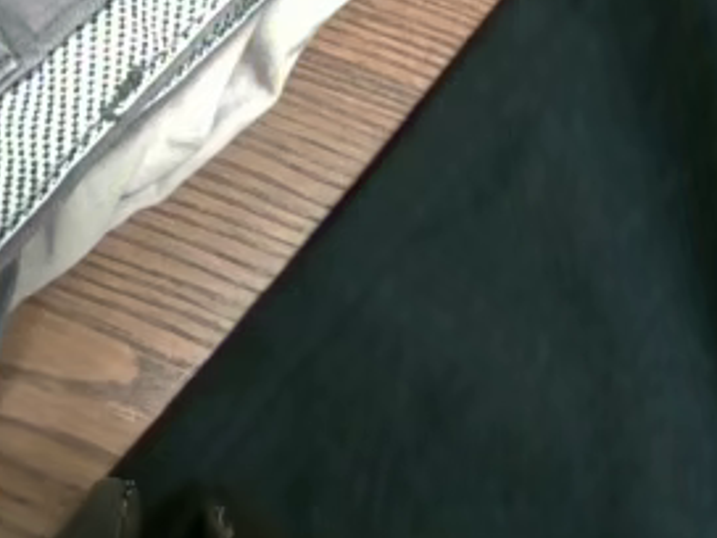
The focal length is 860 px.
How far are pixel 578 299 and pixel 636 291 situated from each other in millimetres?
15

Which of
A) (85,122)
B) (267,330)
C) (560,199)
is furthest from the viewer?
(560,199)

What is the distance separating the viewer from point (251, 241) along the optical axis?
21.2cm

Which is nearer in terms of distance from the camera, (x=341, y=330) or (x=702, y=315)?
(x=341, y=330)

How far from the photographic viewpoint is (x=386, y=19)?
0.23m

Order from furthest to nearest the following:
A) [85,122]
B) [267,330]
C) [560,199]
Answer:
[560,199] → [267,330] → [85,122]

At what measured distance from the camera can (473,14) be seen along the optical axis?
0.774ft

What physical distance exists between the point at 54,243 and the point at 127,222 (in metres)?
0.03

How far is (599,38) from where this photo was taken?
0.24 meters

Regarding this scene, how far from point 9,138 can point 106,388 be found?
88 mm

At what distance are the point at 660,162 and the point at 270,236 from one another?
103 mm

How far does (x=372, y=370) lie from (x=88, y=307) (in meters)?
0.07

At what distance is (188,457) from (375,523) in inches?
1.80

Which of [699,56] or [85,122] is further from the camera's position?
[699,56]

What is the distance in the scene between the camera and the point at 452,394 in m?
0.22

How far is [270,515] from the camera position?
7.91 inches

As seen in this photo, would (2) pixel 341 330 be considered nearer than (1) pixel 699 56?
Yes

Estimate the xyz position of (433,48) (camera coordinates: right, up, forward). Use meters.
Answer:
(0.019, 0.058, 0.232)

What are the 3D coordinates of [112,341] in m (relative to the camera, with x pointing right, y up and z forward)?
(-0.059, -0.018, 0.200)

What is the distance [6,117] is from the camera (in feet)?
0.41

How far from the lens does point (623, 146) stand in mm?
237

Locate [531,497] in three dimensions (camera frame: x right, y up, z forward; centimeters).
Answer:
(3.9, -5.3, 21.6)

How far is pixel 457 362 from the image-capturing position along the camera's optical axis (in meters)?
0.22
